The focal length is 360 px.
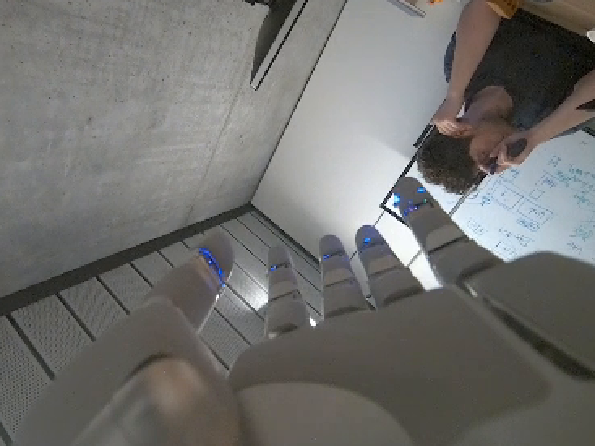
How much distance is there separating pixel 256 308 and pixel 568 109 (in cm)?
150.5

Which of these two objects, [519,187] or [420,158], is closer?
[420,158]

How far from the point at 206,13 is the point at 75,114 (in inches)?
25.07

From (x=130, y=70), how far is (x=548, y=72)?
1360mm

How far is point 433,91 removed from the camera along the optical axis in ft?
7.152

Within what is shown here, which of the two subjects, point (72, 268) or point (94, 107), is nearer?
point (94, 107)

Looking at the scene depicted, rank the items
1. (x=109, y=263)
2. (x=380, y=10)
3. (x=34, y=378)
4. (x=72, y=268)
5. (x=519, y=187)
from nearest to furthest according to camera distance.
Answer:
(x=34, y=378), (x=72, y=268), (x=109, y=263), (x=519, y=187), (x=380, y=10)

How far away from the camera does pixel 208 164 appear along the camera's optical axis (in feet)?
6.723

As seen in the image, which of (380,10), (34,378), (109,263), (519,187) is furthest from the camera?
(380,10)

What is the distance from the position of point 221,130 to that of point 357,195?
1.012 metres

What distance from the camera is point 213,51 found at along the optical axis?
5.109 ft

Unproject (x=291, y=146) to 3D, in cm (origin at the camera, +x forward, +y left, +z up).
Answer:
(262.8, 6.8, 50.9)

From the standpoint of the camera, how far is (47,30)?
0.918 meters

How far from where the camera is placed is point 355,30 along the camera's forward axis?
7.593ft

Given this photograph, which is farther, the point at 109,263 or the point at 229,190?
the point at 229,190

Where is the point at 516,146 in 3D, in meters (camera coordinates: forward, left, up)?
(1.157, -0.626, 0.206)

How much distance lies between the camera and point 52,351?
1.252m

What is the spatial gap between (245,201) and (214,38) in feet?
4.601

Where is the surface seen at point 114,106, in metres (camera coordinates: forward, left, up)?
(1.257, 0.691, 0.402)

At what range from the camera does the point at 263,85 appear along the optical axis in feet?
6.799

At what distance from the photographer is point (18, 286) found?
1.327 m

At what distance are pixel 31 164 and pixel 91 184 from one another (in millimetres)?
279

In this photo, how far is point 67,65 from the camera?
101.7cm
